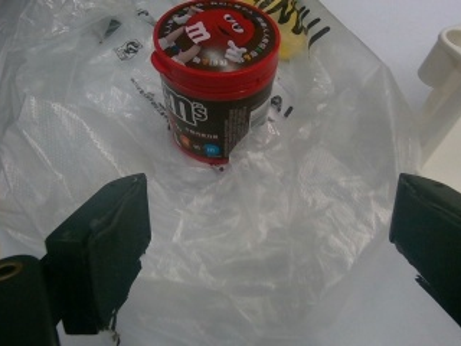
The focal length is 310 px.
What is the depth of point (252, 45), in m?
0.150
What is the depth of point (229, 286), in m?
0.135
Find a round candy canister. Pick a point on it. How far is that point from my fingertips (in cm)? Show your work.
Where the fingertips would meet: pixel (267, 191), depth ≈ 11.2 cm
Round candy canister: pixel (216, 36), depth ≈ 15.1 cm
Ahead = object depth - fingertip depth = 15.1 - 11.2 = 3.9 cm
Right of the fingertips ≈ -2.1 cm
Down from the fingertips ≈ -7.2 cm
Total distance = √(ahead² + right² + down²) = √(3.9² + (-2.1)² + (-7.2)²) = 8.5 cm
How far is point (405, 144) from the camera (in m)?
0.151
